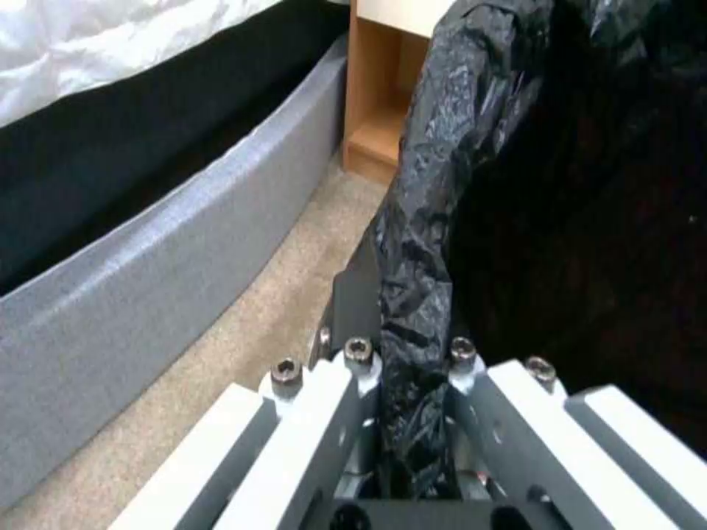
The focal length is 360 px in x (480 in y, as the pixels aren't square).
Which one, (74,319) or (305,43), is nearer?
(74,319)

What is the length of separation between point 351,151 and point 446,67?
0.755 m

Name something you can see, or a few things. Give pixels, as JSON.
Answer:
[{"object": "black liner", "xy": [420, 243]}]

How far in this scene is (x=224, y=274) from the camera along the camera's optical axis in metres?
0.579

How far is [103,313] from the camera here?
42.0 centimetres

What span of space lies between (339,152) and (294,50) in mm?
271

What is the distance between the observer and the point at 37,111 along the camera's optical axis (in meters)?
0.343

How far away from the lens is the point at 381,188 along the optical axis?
0.862 metres

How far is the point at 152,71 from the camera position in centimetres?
42.6

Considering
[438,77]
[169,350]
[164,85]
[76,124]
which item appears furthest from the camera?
[169,350]

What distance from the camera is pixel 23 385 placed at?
1.229 ft

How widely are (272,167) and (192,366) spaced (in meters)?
0.271

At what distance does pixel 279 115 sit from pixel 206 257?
239mm

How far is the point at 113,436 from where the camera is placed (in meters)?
0.478

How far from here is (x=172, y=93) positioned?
45.7cm

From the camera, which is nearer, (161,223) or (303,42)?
(161,223)

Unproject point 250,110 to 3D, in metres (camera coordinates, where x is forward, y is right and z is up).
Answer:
(0.600, -0.169, 0.195)

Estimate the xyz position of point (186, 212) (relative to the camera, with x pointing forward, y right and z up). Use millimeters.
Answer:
(480, -222, 53)
